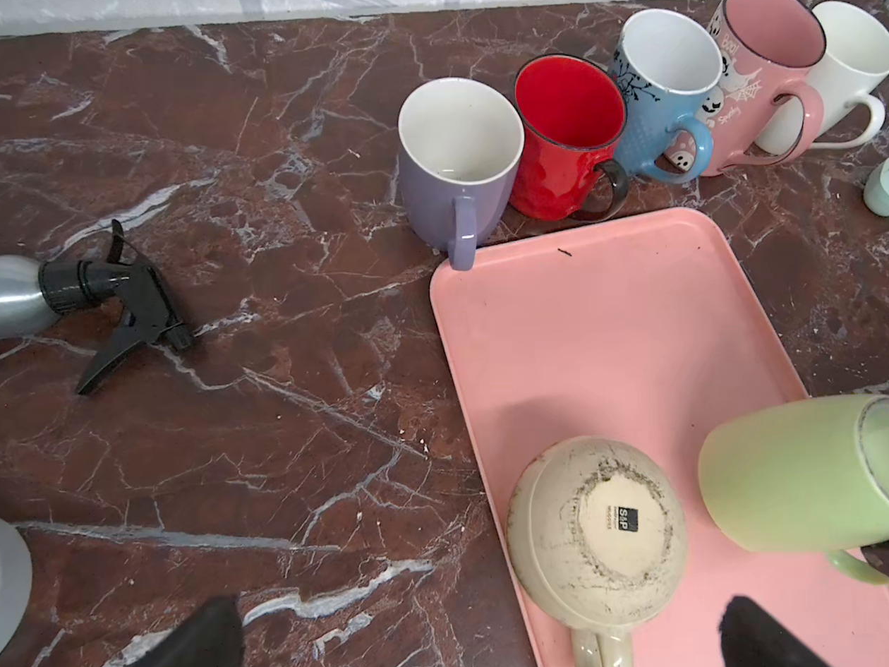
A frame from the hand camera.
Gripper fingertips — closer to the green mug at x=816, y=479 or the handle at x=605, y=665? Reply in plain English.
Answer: Closest is the handle.
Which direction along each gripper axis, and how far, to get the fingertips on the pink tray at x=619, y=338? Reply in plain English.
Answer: You'd move 11.1 centimetres right, 7.2 centimetres down and 28.6 centimetres forward.
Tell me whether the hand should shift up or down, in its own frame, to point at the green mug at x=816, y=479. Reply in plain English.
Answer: To aim directly at the green mug at x=816, y=479, the end effector must shift, in its own frame, down.
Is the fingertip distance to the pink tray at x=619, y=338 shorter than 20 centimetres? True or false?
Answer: false
